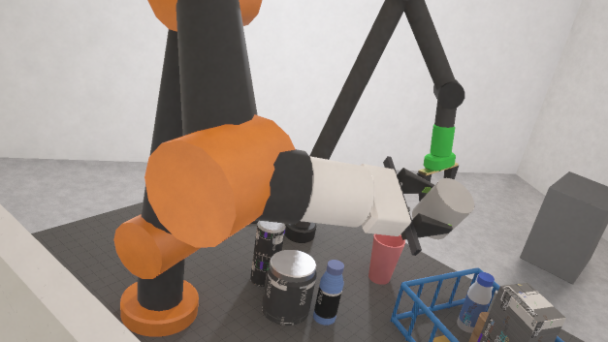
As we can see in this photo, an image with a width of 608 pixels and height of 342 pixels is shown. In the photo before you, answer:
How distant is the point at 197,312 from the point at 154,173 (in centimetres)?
50.8

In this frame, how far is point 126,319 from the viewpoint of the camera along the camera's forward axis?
81.6 cm

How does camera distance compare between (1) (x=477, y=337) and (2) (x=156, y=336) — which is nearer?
(2) (x=156, y=336)

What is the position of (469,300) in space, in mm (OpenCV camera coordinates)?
(316, 248, 913)

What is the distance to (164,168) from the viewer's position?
1.386ft

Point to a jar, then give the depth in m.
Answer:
(289, 287), 0.839 m

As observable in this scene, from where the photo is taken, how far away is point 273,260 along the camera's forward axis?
86.8 centimetres

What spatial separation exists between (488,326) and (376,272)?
25.7cm

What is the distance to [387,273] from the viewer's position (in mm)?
1019

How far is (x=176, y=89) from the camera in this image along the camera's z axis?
2.131ft

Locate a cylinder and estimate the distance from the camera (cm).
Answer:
[446,203], 52.1 cm

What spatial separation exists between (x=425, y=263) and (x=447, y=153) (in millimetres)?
271

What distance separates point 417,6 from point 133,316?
735mm

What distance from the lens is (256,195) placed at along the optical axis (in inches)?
16.62

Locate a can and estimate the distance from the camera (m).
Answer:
(266, 249), 0.928 m

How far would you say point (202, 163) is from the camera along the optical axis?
40.0 centimetres

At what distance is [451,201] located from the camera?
1.732 feet

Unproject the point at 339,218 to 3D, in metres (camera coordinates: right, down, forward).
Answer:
(0.035, 0.047, 0.482)

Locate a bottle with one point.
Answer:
(475, 301)
